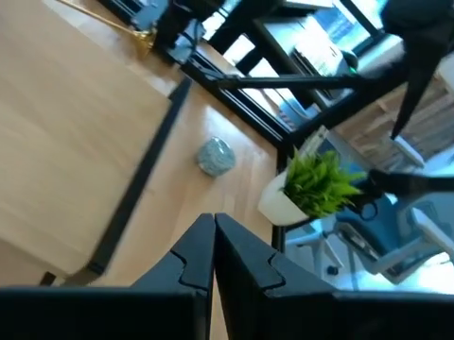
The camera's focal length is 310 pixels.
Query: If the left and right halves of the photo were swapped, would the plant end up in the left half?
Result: Yes.
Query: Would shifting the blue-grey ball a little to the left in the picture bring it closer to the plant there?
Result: No.
